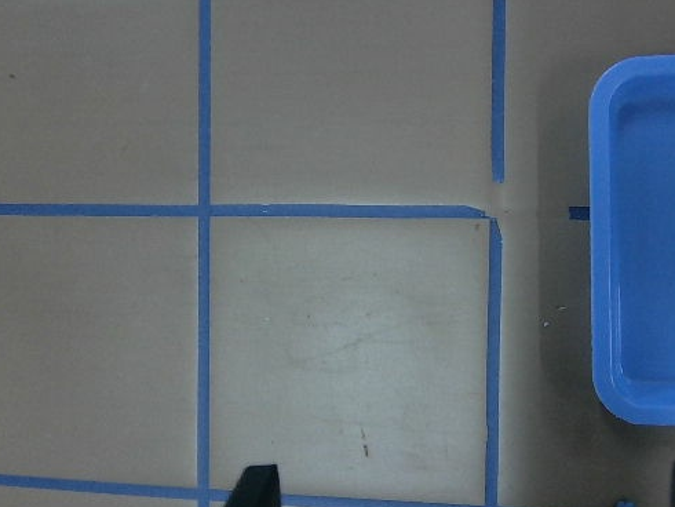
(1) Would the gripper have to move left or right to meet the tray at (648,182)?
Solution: Right, I think.
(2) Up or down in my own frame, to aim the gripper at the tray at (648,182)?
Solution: The gripper should go up.
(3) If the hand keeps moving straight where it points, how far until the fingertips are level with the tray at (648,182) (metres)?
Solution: 0.337m in the pointing direction.
